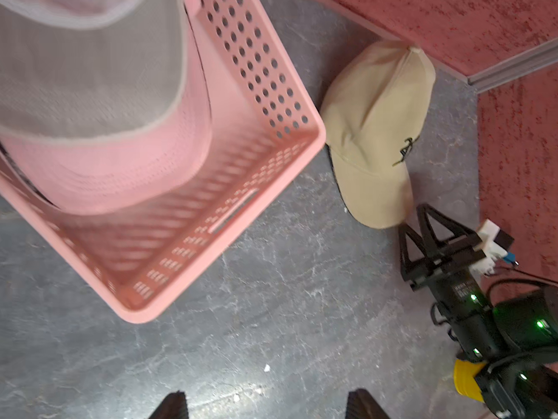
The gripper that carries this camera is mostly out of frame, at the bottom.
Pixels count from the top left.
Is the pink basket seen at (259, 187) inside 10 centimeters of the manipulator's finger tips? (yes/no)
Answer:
no
